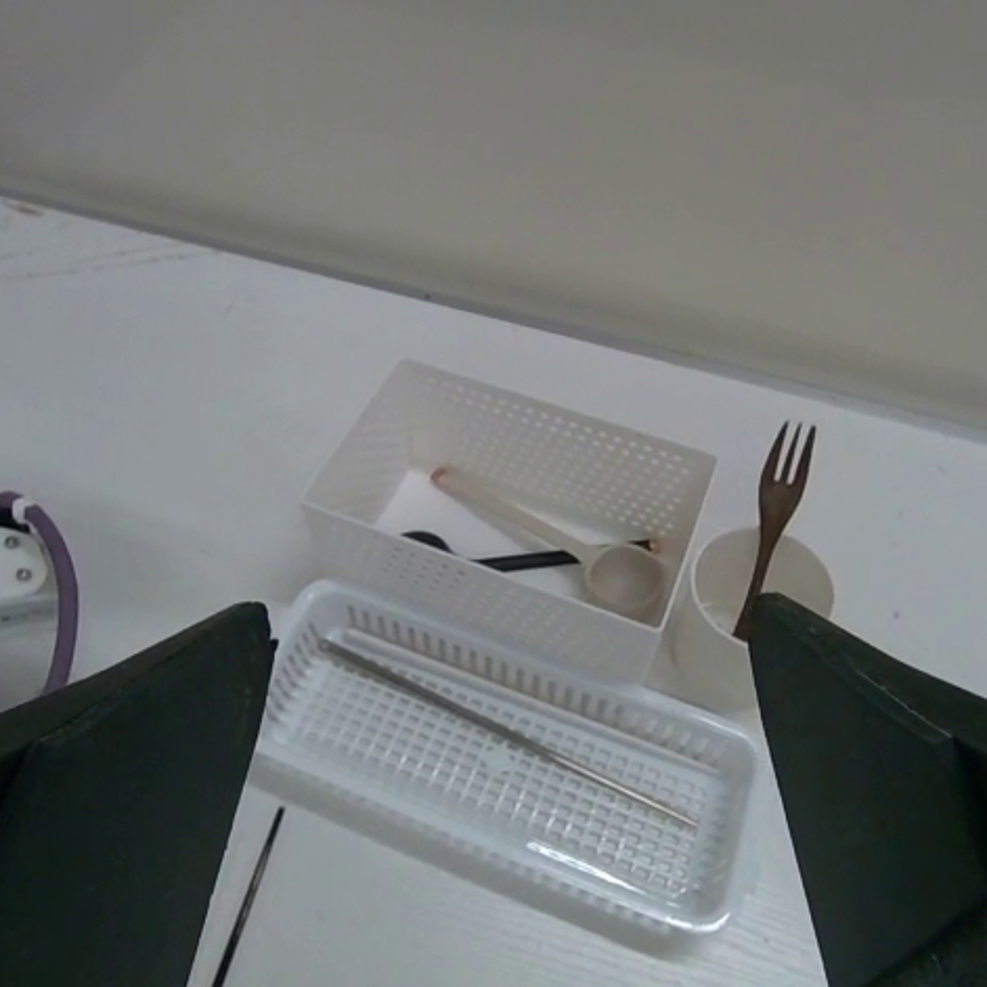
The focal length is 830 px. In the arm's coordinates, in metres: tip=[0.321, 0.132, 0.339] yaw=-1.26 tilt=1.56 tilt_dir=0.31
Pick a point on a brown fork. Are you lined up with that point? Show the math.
Brown fork: pixel (778, 491)
Going straight down, the gripper lands at: (511, 968)
Error right in the picture ~ 0.139 m
Error up in the picture ~ 0.205 m
Picture right, in the arm's axes = (cos(yaw), sin(yaw)) = (cos(-1.26), sin(-1.26)) = (0.306, -0.952)
Picture up, in the arm's axes = (-sin(yaw), cos(yaw)) = (0.952, 0.306)
Move = error right * picture right + error up * picture up = 0.139 * (0.306, -0.952) + 0.205 * (0.952, 0.306) = (0.238, -0.070) m
New position = tip + move = (0.321, 0.132) + (0.238, -0.070) = (0.559, 0.062) m
Distance to move = sqrt(0.238**2 + (-0.070)**2) = 0.248 m
Lined up (within 0.02 m)? 0.248 >= 0.02, so no
